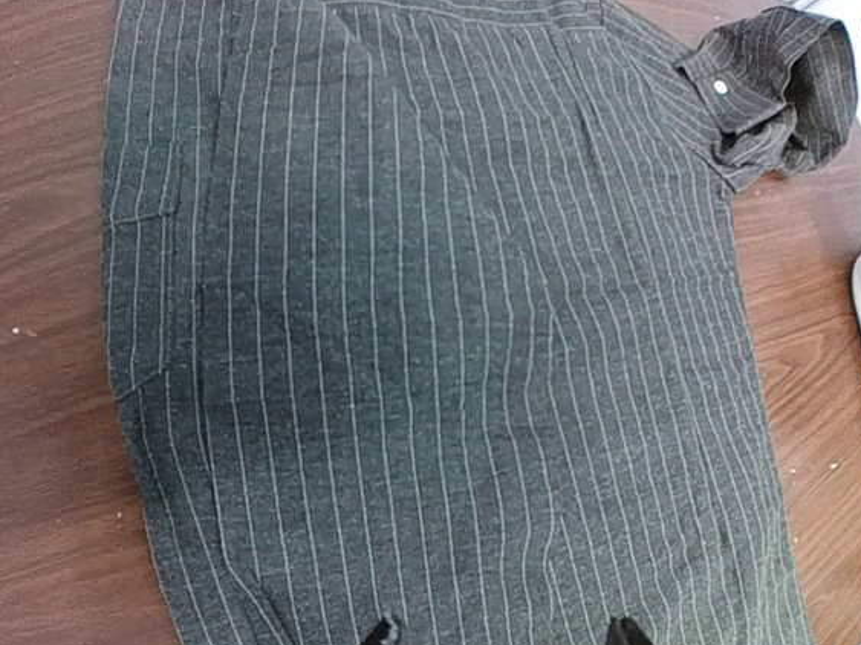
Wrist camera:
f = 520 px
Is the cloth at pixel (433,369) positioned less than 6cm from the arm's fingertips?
No

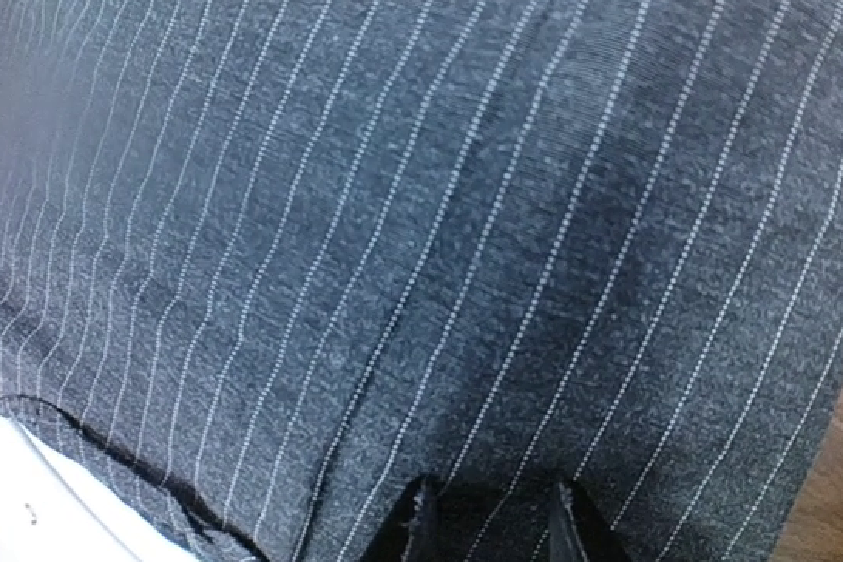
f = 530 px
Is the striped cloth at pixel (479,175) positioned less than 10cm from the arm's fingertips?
Yes

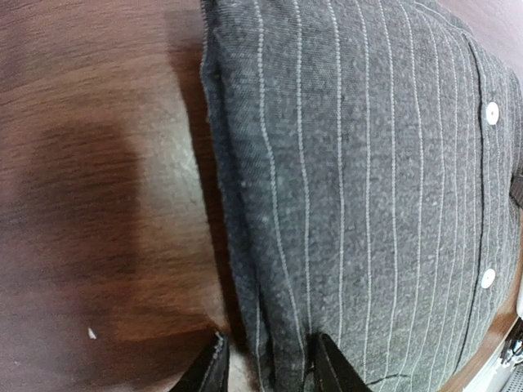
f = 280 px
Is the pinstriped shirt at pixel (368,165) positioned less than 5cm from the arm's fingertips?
No

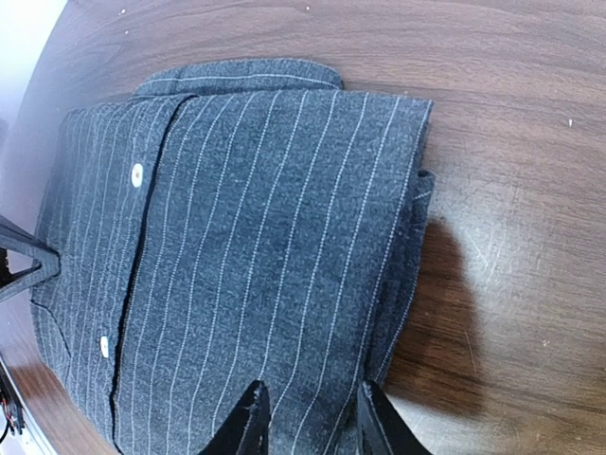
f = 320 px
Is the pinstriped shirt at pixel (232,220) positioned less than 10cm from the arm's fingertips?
Yes

